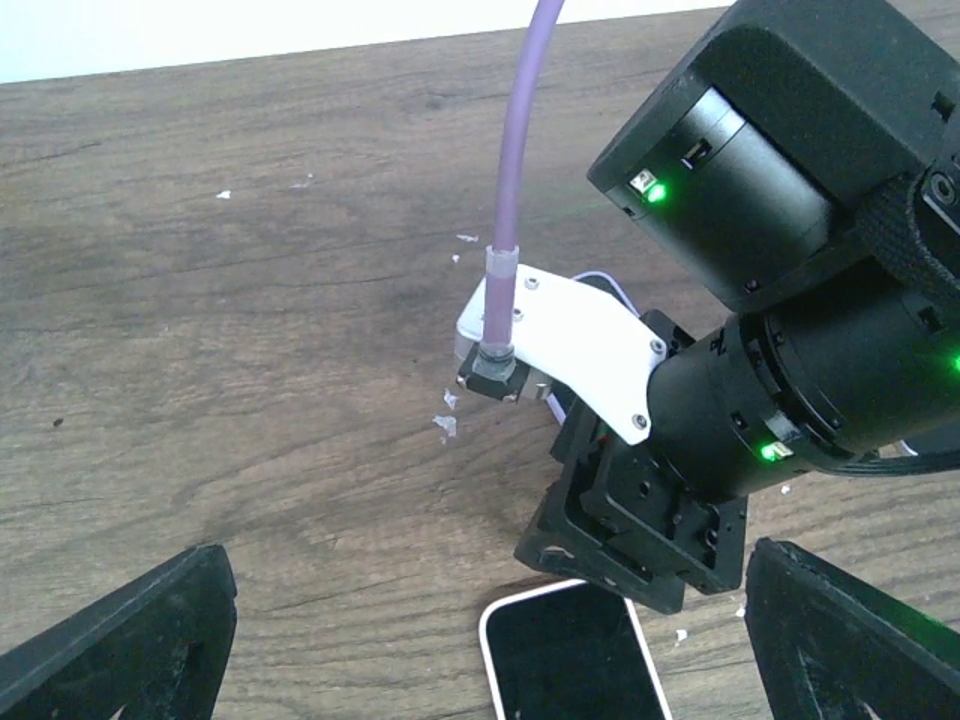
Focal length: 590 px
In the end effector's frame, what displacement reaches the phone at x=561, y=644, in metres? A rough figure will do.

0.03 m to the right / 0.16 m down / 0.12 m forward

